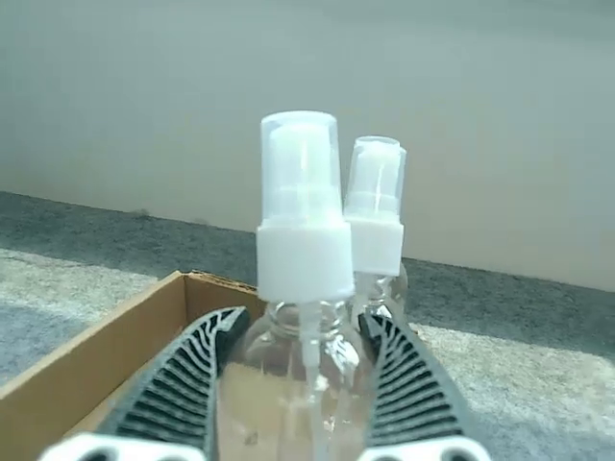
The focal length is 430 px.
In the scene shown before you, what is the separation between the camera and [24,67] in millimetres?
409

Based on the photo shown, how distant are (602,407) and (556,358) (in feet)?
0.14

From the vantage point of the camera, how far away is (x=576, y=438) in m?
0.23

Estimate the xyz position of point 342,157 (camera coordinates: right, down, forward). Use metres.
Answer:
(0.021, -0.066, 0.389)

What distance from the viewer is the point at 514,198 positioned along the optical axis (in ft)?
1.23

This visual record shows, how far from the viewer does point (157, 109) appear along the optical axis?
402 mm

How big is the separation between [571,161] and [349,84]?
19.3 centimetres

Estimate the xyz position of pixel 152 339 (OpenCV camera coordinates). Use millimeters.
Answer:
(-93, 61, 243)

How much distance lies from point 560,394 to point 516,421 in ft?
0.14

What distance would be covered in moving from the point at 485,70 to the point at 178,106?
266mm

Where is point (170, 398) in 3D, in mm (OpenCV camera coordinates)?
(-29, 33, 86)

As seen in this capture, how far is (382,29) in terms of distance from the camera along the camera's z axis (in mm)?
344

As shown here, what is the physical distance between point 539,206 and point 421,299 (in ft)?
0.45

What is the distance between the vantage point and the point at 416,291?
0.35 metres

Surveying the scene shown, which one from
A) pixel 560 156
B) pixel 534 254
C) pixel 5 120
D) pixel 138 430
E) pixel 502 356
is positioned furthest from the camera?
pixel 5 120

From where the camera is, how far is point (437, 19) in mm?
335

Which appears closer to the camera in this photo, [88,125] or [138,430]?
[138,430]

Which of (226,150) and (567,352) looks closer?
(567,352)

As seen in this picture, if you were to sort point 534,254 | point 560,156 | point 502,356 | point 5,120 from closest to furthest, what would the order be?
point 502,356 < point 560,156 < point 534,254 < point 5,120

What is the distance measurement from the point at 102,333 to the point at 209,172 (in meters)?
0.23

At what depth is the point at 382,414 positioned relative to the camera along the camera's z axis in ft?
0.28

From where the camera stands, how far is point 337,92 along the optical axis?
0.37 meters

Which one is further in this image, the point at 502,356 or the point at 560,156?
the point at 560,156
